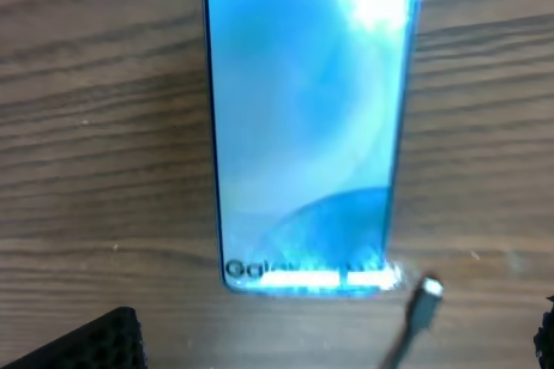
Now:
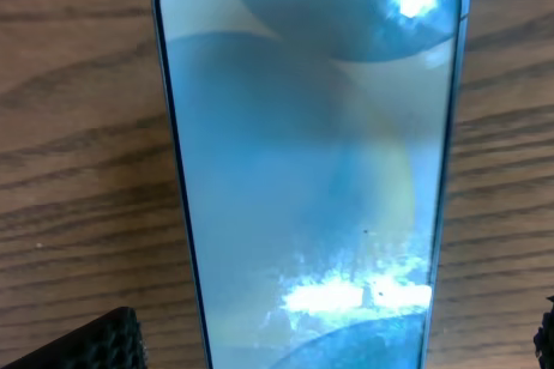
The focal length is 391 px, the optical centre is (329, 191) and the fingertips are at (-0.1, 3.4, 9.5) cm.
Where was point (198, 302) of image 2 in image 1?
[214, 170]
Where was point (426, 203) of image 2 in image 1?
[393, 91]
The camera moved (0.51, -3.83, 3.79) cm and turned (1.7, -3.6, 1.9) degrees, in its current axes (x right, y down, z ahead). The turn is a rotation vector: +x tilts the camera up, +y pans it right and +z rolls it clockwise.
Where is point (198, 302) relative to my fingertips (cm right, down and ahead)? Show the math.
Match in image 1: (214, 170)
Lens distortion: small
Without the rotation = (214, 170) rotated by (-1.7, 3.6, -1.9) degrees = (240, 185)
Shift in y = 185 - 302 = -117 px
Pixels from centre = 185 - 191 = -6 px
Depth = (focal length × move down - pixels from centre × move ahead) / shift = (391 × (-3.83) - (-6) × 3.79) / (-117) = (-1497.53 - (-22.74)) / (-117) = -1474.79 / (-117) = 12.6 cm
Right of the camera = (x - centre x) × depth / focal length = (198 - 329) × 12.6 / 391 = -4.2 cm
Down from the camera = (y - centre y) × depth / focal length = (302 - 191) × 12.6 / 391 = 3.6 cm
From the fingertips = (right, down, depth) - fingertips = (-4.2, 3.6, 12.6) - (-0.1, 3.4, 9.5) = (-4.1, 0.2, 3.1) cm
Would closing now pinch that exact spot? no
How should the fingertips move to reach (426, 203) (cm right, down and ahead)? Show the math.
Match in image 1: (393, 91)
Lens distortion: small
Without the rotation = (393, 91) rotated by (-1.7, 3.6, -1.9) degrees = (415, 100)
Shift in y = 100 - 203 = -103 px
Pixels from centre = 100 - 191 = -91 px
Depth = (focal length × move down - pixels from centre × move ahead) / shift = (391 × (-3.83) - (-91) × 3.79) / (-103) = (-1497.53 - (-344.89)) / (-103) = -1152.64 / (-103) = 11.2 cm
Right of the camera = (x - centre x) × depth / focal length = (426 - 329) × 11.2 / 391 = 2.8 cm
Down from the camera = (y - centre y) × depth / focal length = (203 - 191) × 11.2 / 391 = 0.3 cm
From the fingertips = (right, down, depth) - fingertips = (2.8, 0.3, 11.2) - (-0.1, 3.4, 9.5) = (2.9, -3.1, 1.7) cm
Would closing now pinch that exact spot? no
